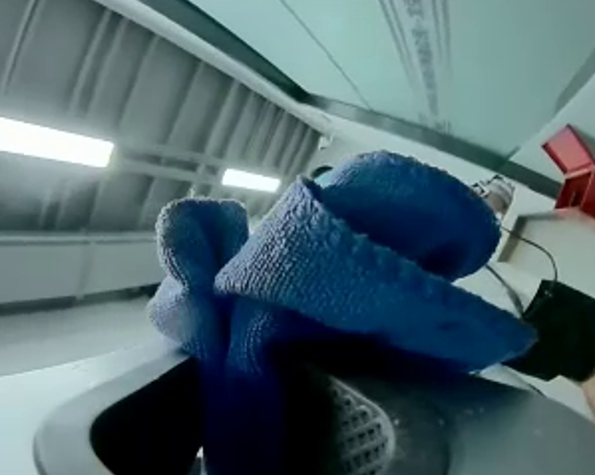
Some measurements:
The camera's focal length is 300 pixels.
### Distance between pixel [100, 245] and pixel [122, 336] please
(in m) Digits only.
0.95

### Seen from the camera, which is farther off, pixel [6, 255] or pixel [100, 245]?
pixel [100, 245]

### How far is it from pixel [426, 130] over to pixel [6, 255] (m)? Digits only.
3.26

